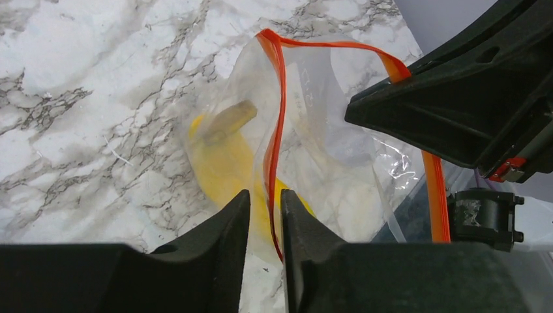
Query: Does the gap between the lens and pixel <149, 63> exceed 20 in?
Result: No
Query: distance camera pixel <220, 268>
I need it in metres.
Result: About 0.080 m
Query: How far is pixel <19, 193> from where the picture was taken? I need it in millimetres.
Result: About 258 mm
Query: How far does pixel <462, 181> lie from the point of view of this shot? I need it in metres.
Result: About 0.495 m
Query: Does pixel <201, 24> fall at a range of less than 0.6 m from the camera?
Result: Yes
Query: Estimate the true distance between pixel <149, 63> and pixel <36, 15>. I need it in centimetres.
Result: About 11.0 cm
